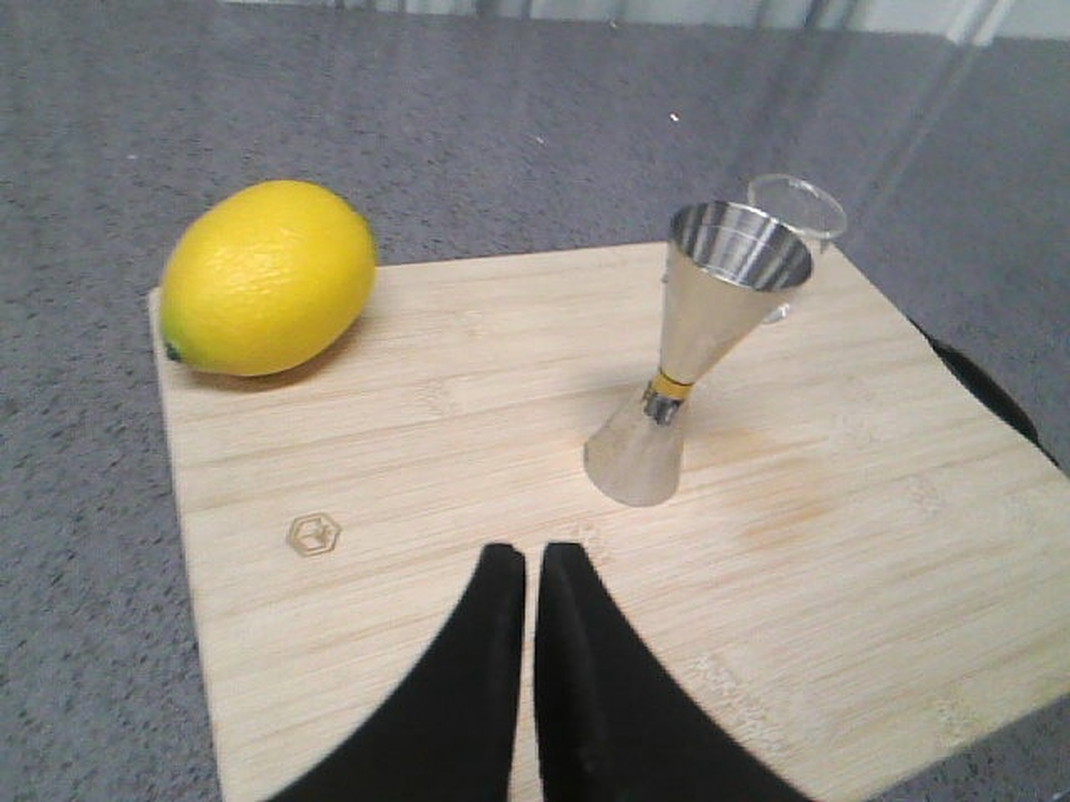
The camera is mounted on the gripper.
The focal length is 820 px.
Measure the width of the lemon from the image. Use inches.
about 2.9 in
Along the viewing direction, how far away is the lemon (inches)?
about 11.4 in
Please report the distance between the lens and the jigger located at column 738, row 263. Use inches.
about 10.8 in
